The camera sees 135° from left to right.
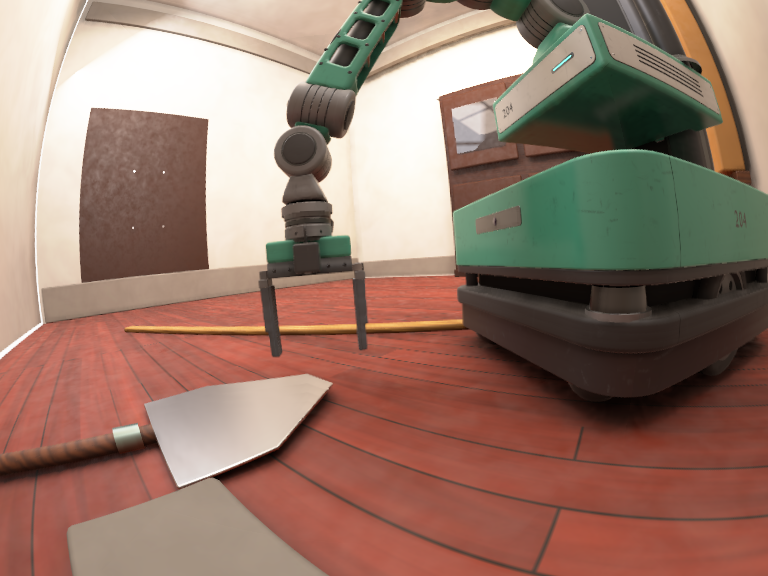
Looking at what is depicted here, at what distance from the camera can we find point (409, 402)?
14.60 inches

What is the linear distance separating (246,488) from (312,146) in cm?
38.1

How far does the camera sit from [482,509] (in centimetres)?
17.8

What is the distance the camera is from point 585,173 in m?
0.233

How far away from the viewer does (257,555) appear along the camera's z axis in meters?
0.119

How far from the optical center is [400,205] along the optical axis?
305.7 centimetres

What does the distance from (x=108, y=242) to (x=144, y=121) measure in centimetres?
90.9

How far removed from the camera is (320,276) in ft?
10.039

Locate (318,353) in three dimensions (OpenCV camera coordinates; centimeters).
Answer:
(-12.7, 12.7, 61.5)

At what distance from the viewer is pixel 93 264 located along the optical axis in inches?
59.06

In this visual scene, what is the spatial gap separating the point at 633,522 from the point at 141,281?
2.440m

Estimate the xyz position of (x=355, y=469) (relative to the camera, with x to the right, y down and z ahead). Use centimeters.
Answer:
(-2.4, 15.1, 24.2)

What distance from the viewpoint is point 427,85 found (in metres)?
2.688

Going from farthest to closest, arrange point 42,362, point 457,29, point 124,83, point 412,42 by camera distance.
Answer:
1. point 412,42
2. point 457,29
3. point 124,83
4. point 42,362

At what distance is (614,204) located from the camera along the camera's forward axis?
21.6 cm

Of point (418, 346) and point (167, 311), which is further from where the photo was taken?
point (167, 311)

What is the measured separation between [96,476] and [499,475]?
1.173ft

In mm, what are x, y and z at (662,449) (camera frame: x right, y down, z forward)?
(236, 137, 180)

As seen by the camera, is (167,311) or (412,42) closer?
(167,311)

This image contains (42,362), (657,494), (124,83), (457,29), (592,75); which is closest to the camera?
(657,494)

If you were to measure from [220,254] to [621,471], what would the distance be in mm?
2567

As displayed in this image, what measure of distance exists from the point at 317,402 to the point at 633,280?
1.126 ft

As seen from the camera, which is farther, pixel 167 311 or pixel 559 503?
pixel 167 311
